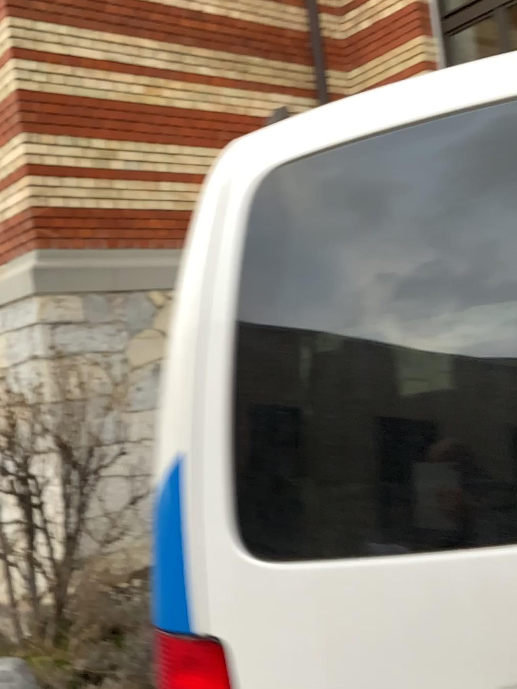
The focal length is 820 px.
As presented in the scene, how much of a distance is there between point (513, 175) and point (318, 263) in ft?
0.93

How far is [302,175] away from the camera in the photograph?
120 centimetres

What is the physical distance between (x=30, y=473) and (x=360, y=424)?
284 centimetres

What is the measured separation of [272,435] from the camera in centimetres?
113

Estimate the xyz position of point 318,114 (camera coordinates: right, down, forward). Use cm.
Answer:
(9, -34, 123)

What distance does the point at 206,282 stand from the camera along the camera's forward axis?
1216 mm

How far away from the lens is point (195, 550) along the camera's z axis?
1.14 m

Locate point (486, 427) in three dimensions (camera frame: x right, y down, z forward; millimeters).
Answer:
(284, 104, 1029)

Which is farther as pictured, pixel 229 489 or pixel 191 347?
pixel 191 347

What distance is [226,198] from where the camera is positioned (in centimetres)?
124

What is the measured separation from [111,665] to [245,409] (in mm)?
2909

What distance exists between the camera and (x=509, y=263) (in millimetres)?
1083

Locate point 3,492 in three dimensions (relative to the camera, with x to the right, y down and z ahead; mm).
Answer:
(-1133, 661, 3616)

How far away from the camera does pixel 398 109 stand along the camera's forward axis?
1.19 m

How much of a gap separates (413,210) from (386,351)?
0.20 metres

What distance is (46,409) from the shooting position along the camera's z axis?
3.68m

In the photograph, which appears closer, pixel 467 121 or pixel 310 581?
pixel 310 581

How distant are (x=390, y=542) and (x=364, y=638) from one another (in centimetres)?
13

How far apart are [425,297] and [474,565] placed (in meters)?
0.35

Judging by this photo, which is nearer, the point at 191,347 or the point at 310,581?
the point at 310,581

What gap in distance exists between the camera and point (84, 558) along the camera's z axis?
412 cm
